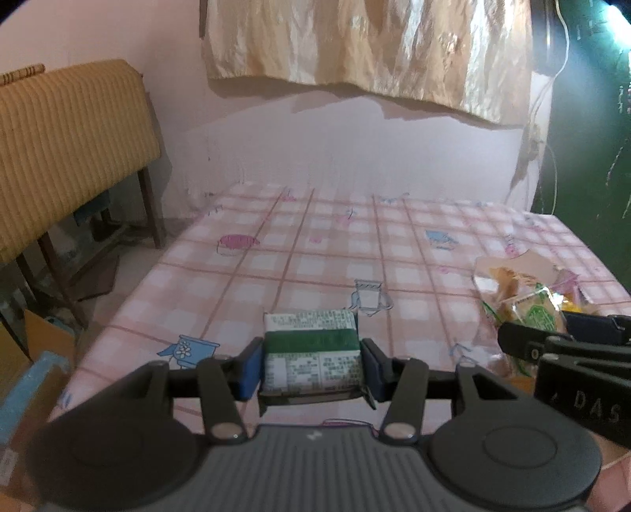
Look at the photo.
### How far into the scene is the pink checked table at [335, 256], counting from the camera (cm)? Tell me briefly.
The pink checked table at [335, 256] appears at a camera distance of 40.8 centimeters.

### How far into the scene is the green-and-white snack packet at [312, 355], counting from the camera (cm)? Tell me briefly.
The green-and-white snack packet at [312, 355] appears at a camera distance of 13.1 centimeters.

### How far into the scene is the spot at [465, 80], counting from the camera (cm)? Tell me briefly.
The spot at [465, 80] appears at a camera distance of 77.8 centimeters.

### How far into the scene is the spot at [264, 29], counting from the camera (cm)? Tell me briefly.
The spot at [264, 29] appears at a camera distance of 67.4 centimeters.

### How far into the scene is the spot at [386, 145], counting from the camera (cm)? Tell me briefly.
The spot at [386, 145] appears at a camera distance of 98.4 centimeters.

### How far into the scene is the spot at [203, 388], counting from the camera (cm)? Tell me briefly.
The spot at [203, 388] appears at a camera distance of 7.7 centimeters.

